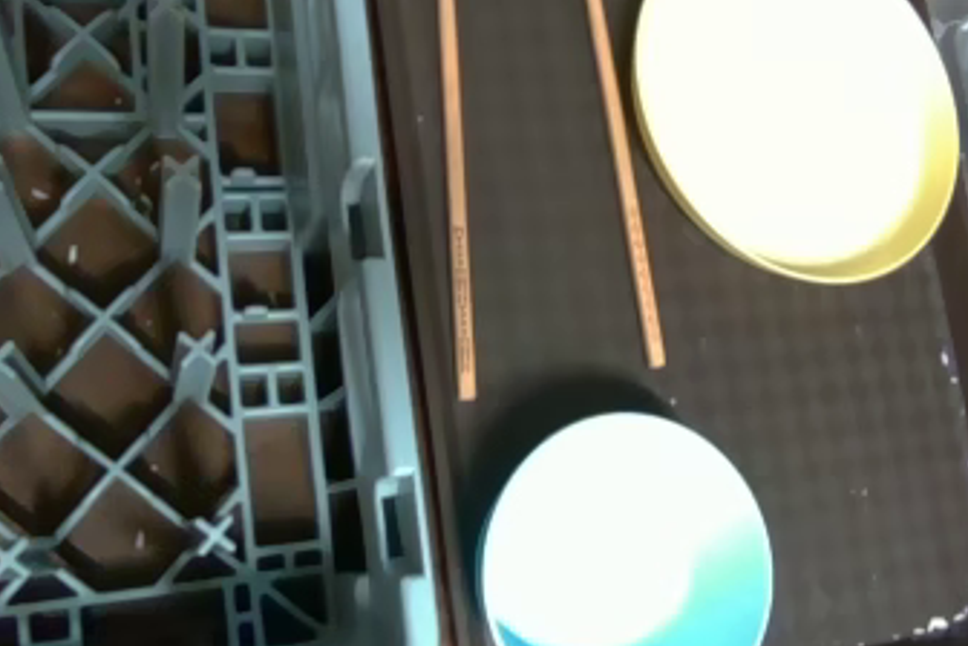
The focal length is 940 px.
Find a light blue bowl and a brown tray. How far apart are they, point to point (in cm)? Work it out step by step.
Light blue bowl: at (626, 540), depth ≈ 38.9 cm
Brown tray: at (831, 379), depth ≈ 44.8 cm
Offset across the image ≈ 12.7 cm
Depth offset = 44.8 - 38.9 = 5.9 cm
Distance = √(offset across the image² + depth offset²) = √(12.7² + 5.9²) = 14.0 cm
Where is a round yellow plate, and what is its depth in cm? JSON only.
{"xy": [793, 82], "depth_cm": 46.7}
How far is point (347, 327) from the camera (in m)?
0.306
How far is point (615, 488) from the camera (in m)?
0.381
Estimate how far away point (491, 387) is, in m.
0.390
